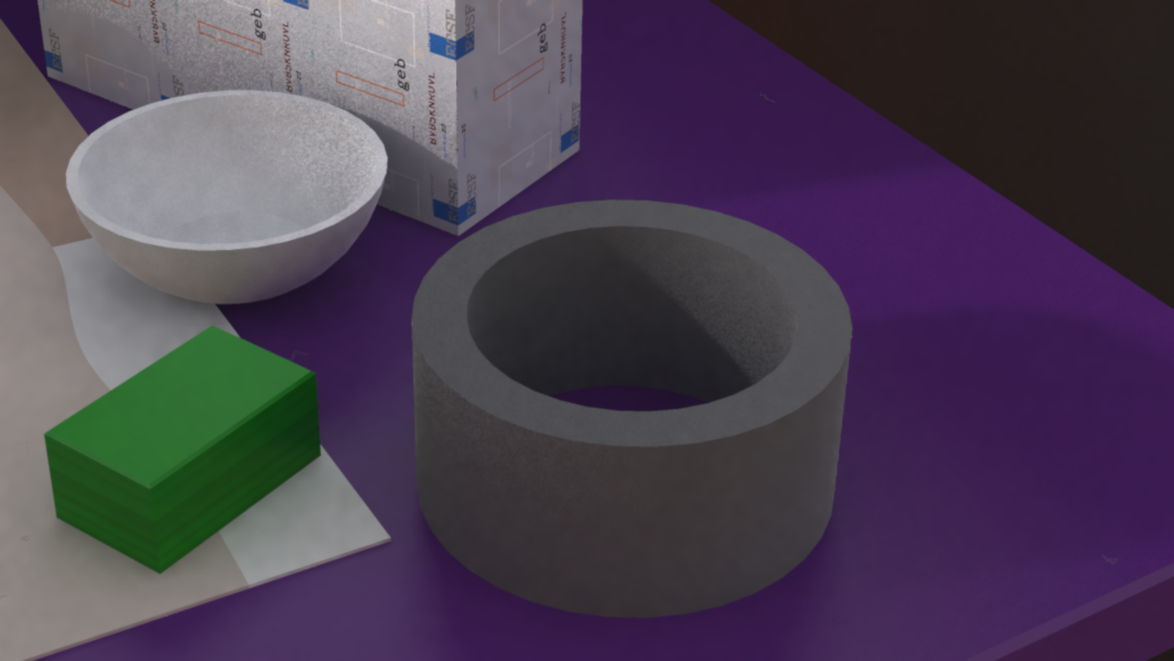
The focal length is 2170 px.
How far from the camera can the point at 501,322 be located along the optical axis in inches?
20.74

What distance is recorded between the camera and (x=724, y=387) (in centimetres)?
54.5

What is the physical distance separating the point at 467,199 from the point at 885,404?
0.447ft

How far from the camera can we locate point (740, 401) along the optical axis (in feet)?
1.544

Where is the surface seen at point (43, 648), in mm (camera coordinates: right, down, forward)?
(-118, 69, 470)

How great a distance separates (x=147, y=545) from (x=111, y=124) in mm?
155

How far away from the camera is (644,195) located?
2.083 ft

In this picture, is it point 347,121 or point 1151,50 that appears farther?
point 1151,50

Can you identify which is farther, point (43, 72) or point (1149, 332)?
point (43, 72)

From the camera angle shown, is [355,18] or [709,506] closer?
[709,506]

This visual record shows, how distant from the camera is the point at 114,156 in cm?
59.7

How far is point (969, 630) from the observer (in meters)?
0.483

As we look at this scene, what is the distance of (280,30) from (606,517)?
8.42 inches

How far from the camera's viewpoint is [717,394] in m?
0.548

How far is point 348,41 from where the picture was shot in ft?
1.974

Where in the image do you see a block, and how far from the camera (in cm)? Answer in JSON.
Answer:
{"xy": [184, 447], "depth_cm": 48.7}

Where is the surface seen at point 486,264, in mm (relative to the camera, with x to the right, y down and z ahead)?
(-24, -16, 514)

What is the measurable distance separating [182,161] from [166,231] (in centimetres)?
2.2
